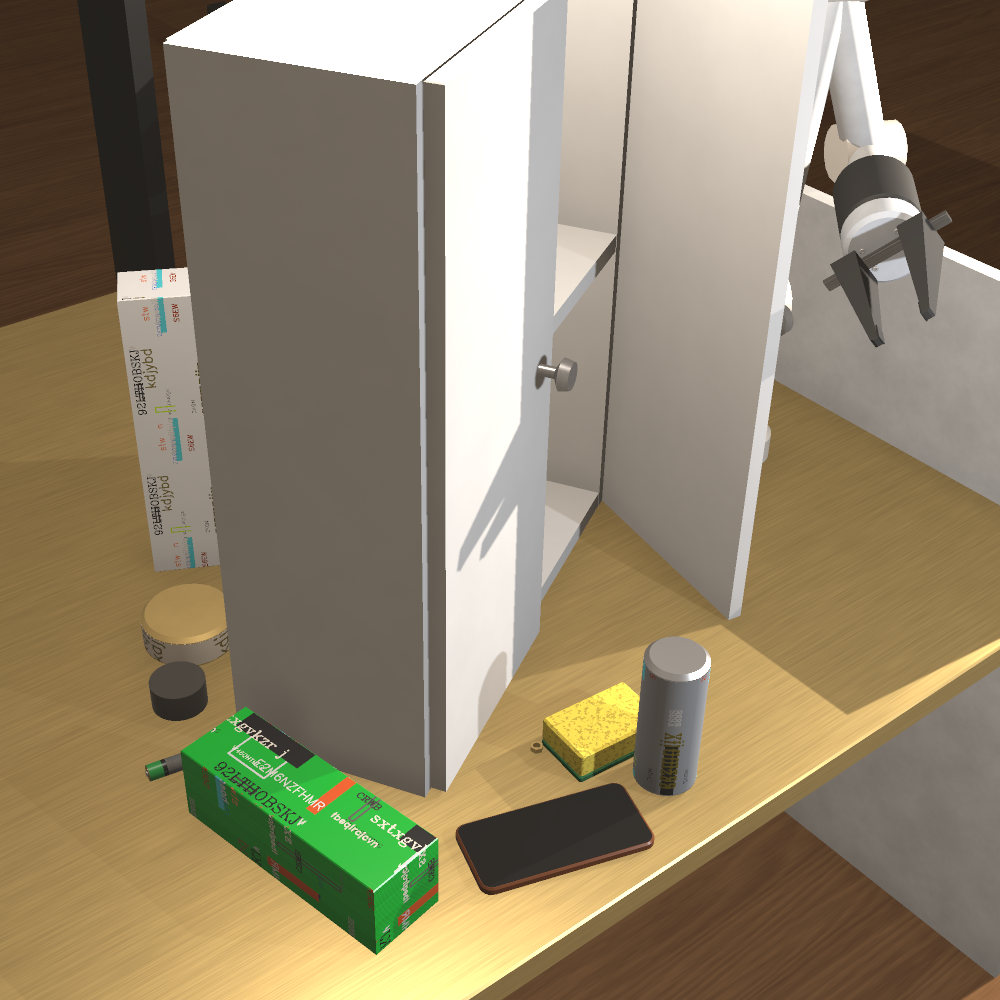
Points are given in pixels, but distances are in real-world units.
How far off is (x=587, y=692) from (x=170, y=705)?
364 millimetres

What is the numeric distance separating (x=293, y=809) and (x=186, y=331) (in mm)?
447

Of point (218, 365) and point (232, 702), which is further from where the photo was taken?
point (232, 702)

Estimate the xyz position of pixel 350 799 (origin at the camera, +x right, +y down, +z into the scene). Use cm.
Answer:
(-11.3, 22.7, 115.9)

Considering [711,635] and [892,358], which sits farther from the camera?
[892,358]

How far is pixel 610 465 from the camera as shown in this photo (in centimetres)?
156.5

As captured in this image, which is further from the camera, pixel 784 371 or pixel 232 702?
pixel 784 371

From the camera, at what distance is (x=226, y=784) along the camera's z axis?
117.0 centimetres

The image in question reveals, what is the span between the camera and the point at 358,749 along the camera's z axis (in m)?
1.257

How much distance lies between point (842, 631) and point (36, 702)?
0.736 metres

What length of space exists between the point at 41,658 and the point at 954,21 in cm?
429.8

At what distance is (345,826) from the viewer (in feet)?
3.731

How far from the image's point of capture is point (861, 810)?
1.971m

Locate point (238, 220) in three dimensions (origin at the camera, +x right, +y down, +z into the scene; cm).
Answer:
(-17.3, -18.5, 101.2)

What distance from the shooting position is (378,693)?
1.211 meters

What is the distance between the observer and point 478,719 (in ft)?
4.268

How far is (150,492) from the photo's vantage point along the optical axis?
144.0cm
